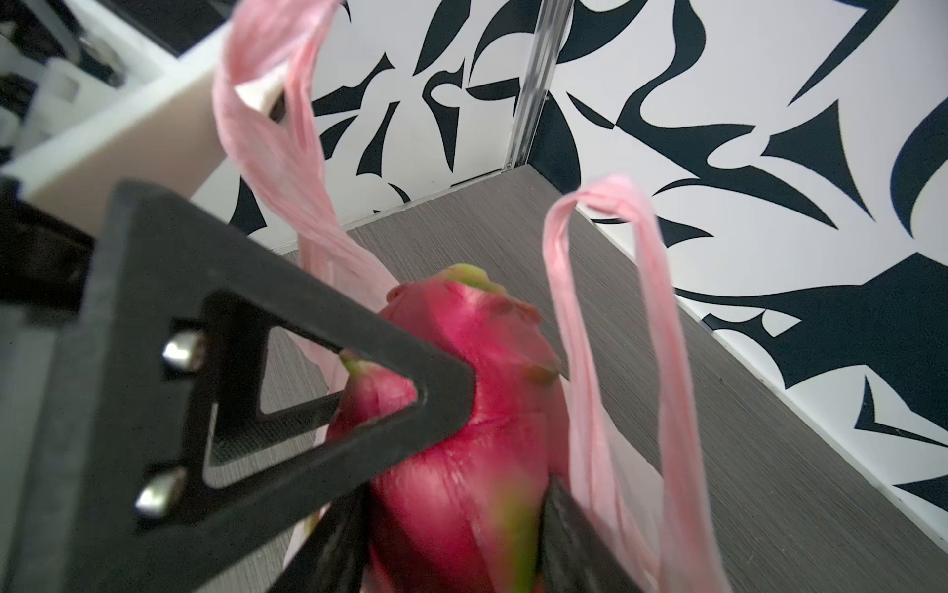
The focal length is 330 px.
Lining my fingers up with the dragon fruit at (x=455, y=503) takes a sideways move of 2 millimeters to the right.
